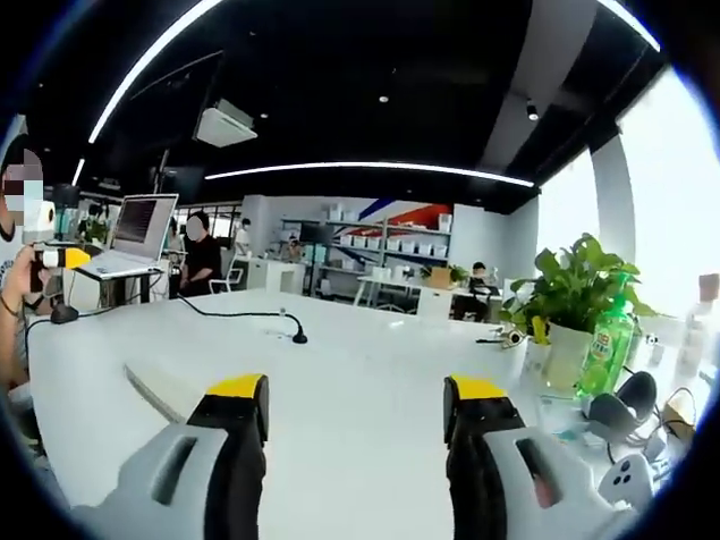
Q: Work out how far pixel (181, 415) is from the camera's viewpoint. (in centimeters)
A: 19.3 centimeters
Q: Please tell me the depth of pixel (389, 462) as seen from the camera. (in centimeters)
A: 20.2 centimeters
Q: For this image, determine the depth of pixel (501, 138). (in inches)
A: 92.9 inches
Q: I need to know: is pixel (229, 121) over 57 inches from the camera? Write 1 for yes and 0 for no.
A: 1
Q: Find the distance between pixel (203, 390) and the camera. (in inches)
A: 10.4 inches
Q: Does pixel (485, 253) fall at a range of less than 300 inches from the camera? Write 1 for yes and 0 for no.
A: 1
